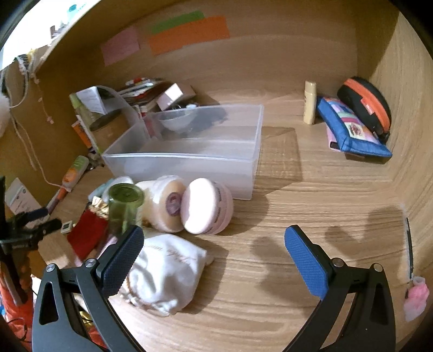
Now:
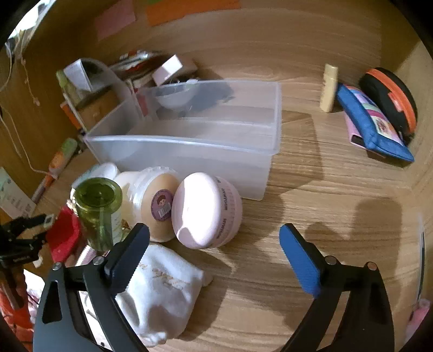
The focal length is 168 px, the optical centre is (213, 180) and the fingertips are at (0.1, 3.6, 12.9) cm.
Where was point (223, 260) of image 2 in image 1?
[221, 245]
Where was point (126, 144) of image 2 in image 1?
[139, 159]
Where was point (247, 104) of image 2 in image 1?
[237, 124]
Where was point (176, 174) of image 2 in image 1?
[183, 180]
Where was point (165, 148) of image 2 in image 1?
[172, 162]
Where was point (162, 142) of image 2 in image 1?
[169, 157]
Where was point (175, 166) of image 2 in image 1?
[182, 175]
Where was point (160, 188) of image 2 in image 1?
[172, 191]
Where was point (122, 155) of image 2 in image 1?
[135, 169]
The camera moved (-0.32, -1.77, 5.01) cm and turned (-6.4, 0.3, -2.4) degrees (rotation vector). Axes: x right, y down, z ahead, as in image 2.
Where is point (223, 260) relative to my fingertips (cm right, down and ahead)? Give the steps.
In image 1: (221, 245)
Lens distortion: small
Corrected for the turn = (221, 245) rotated by (6.4, -0.3, 2.4) degrees = (218, 224)
Disparity in y = 224 - 260 = -36 px
Pixels from centre = 224 - 180 = 44 px
Depth = (focal length * move down - pixels from centre * move ahead) / disparity = (168 * (-1.77) - 44 * 5.01) / (-36) = (-297.36 - 220.44) / (-36) = -517.8 / (-36) = 14.4 cm
Right of the camera ≈ 0.9 cm
Down from the camera ≈ 7.4 cm
Offset = (right, down, depth) - fingertips = (0.9, 7.4, 14.4) - (0.1, 3.6, 12.9) = (0.8, 3.8, 1.5) cm
Between the fingers? no
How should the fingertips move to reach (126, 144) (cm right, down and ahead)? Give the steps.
In image 1: (139, 159)
Lens distortion: too large to triangulate
Depth ≈ 16.4 cm
Right of the camera ≈ -9.5 cm
Down from the camera ≈ -4.0 cm
Offset = (right, down, depth) - fingertips = (-9.5, -4.0, 16.4) - (0.1, 3.6, 12.9) = (-9.6, -7.6, 3.5) cm
Between the fingers? no
